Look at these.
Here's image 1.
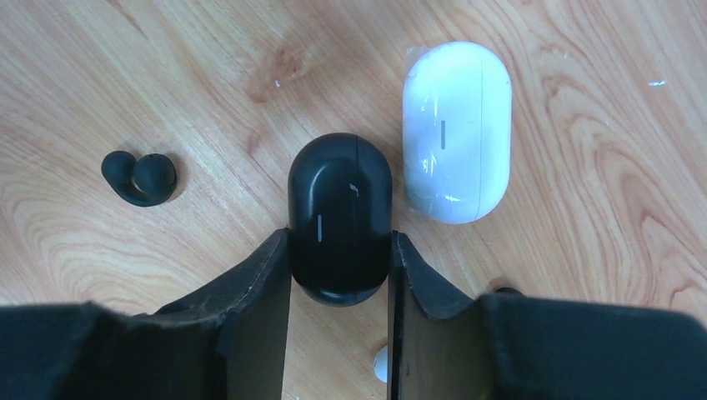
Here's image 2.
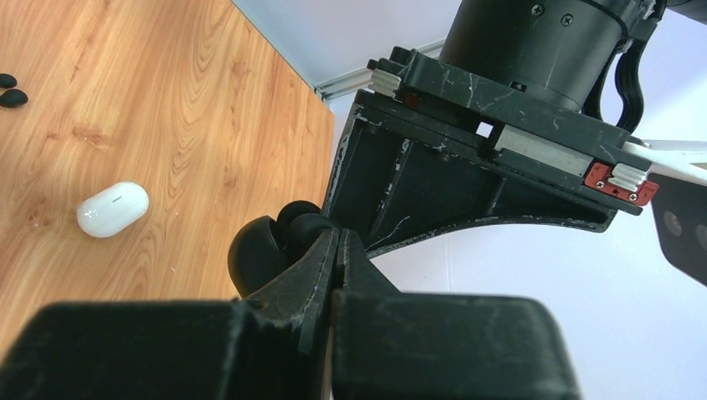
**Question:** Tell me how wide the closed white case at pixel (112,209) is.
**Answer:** About 4.0 centimetres

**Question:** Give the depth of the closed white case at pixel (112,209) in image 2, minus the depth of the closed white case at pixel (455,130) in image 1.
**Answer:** 20.7 centimetres

